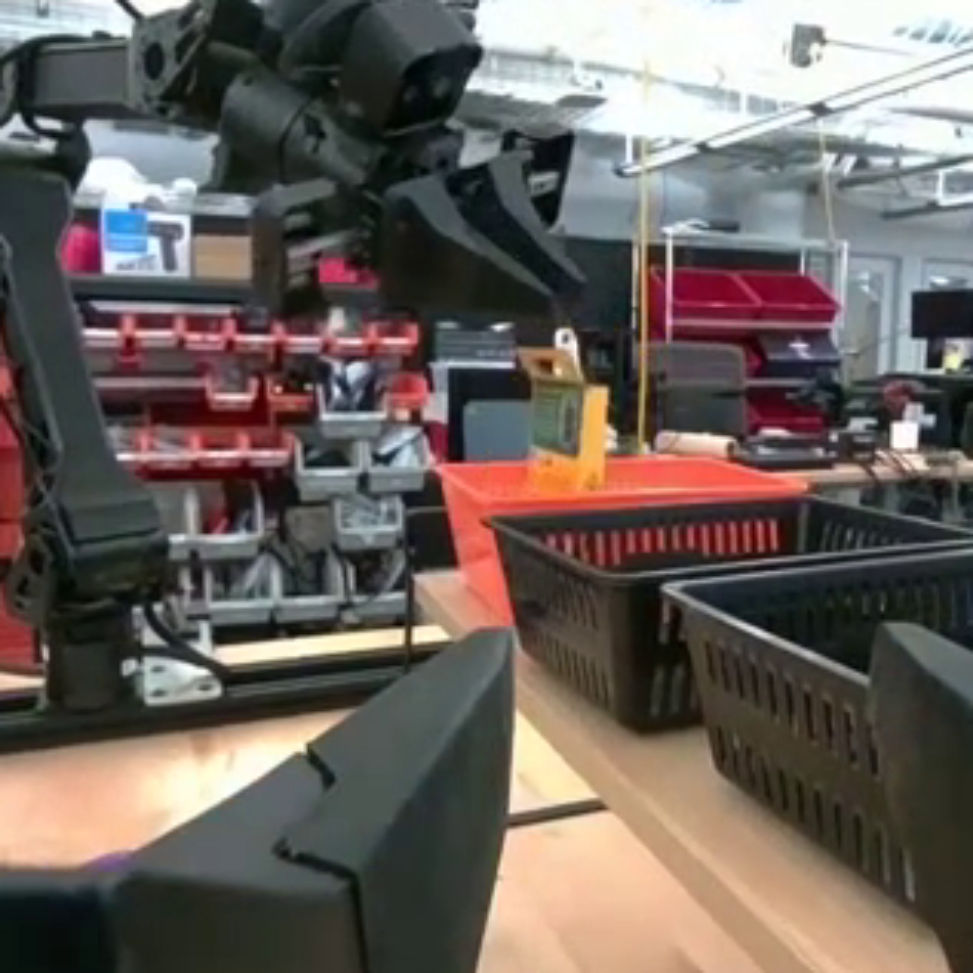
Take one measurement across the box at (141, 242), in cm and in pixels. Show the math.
True span: about 18.4 cm
Opposite edges: (102, 242), (191, 242)
Span in the image = 191 - 102 = 89 px
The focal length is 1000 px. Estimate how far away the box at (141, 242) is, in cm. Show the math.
Depth = focal length * true span / span in the image = 1000 * 18.4 / 89 = 206.7 cm
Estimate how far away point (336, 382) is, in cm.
226.0
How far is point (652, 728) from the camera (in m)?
0.307
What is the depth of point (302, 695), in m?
0.711
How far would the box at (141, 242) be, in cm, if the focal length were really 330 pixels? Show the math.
Depth = focal length * true span / span in the image = 330 * 18.4 / 89 = 68.2 cm
